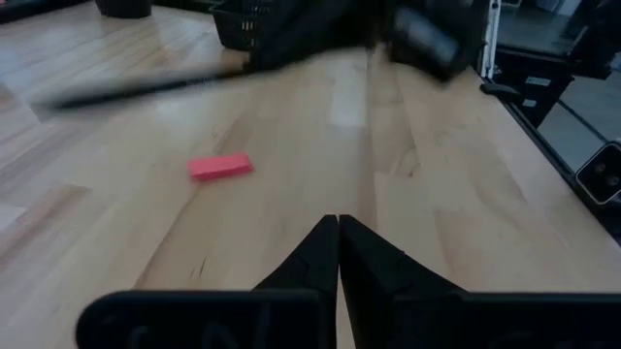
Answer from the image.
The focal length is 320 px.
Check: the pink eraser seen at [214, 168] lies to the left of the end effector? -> Yes.
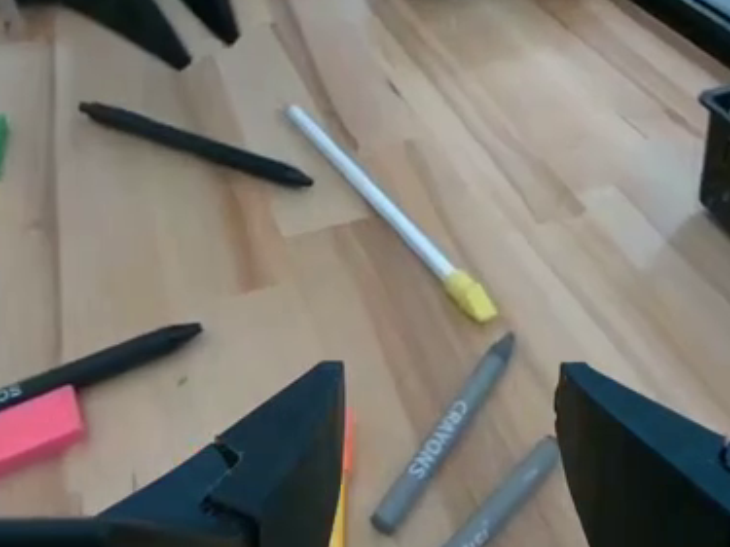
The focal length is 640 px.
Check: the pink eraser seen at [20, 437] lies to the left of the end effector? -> Yes.
